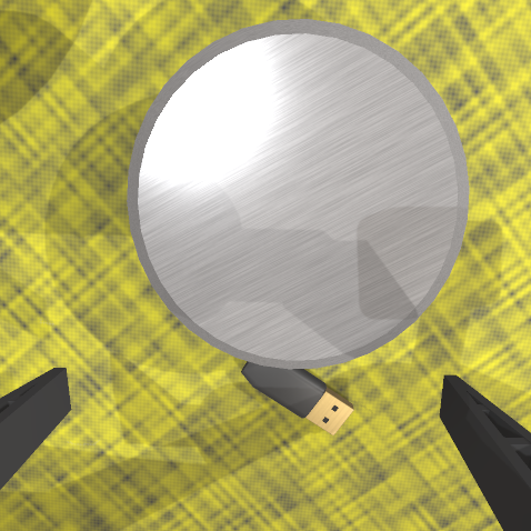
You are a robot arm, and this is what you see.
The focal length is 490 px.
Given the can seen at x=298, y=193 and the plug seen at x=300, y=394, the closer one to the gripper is the plug.
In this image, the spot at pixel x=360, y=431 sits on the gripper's right.
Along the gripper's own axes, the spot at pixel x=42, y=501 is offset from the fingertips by 82 mm left, 57 mm down and 25 mm forward.
